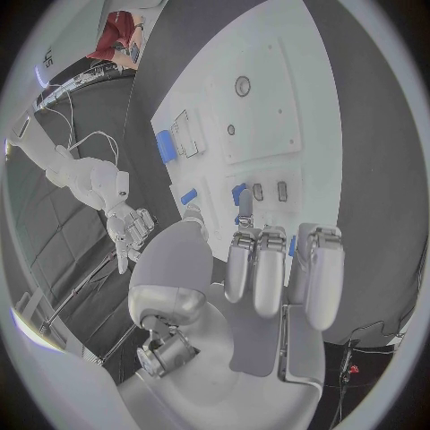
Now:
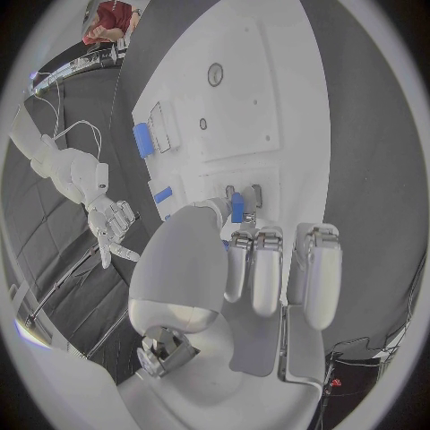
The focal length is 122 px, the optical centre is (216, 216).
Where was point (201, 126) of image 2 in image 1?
[229, 132]
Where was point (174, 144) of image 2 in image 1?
[200, 149]
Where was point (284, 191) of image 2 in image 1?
[305, 186]
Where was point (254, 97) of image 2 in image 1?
[279, 106]
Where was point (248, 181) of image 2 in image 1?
[274, 179]
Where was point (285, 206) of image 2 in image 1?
[306, 199]
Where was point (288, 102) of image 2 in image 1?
[306, 110]
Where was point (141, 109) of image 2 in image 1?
[161, 118]
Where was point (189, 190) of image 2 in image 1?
[215, 191]
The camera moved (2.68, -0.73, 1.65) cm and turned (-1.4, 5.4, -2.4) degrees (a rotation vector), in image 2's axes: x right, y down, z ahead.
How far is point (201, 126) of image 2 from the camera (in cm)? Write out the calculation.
Same point in image 1: (229, 132)
Lens distortion: too large to triangulate
Estimated depth ~ 13.6 cm
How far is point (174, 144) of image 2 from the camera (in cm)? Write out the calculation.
Same point in image 1: (200, 149)
Lens distortion: too large to triangulate
Estimated depth ~ 17.5 cm
